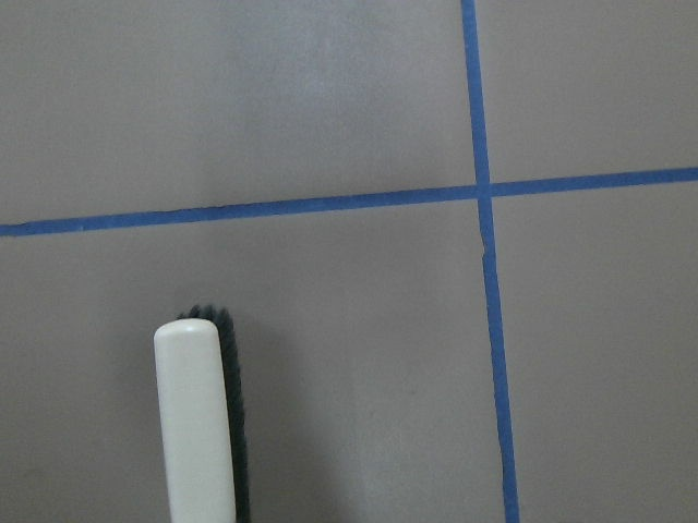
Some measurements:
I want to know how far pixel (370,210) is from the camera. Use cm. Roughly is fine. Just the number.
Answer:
36
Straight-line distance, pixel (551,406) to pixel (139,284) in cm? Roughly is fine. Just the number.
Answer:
30
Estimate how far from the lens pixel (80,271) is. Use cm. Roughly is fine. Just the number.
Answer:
36
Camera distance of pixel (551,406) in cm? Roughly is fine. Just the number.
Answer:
36
